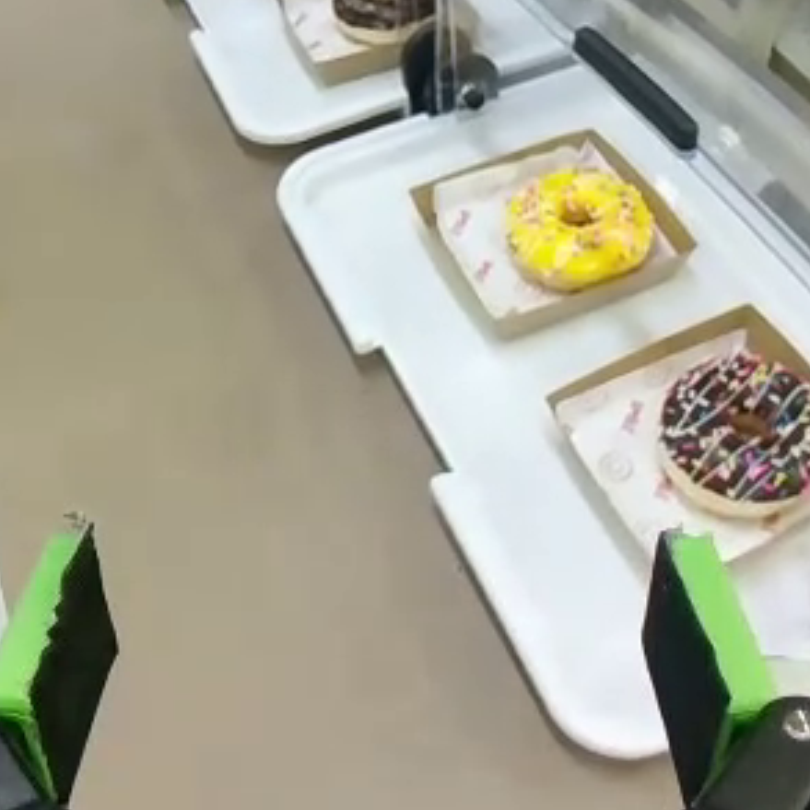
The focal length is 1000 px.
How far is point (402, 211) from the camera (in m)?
0.69
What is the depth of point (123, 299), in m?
0.68
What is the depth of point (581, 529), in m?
0.51
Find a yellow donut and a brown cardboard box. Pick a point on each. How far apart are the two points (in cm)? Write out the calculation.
Yellow donut: at (579, 222), depth ≈ 64.6 cm
Brown cardboard box: at (570, 305), depth ≈ 60.1 cm
Offset across the image ≈ 5.6 cm
Depth offset = 64.6 - 60.1 = 4.5 cm
Total distance = √(offset across the image² + depth offset²) = √(5.6² + 4.5²) = 7.2 cm
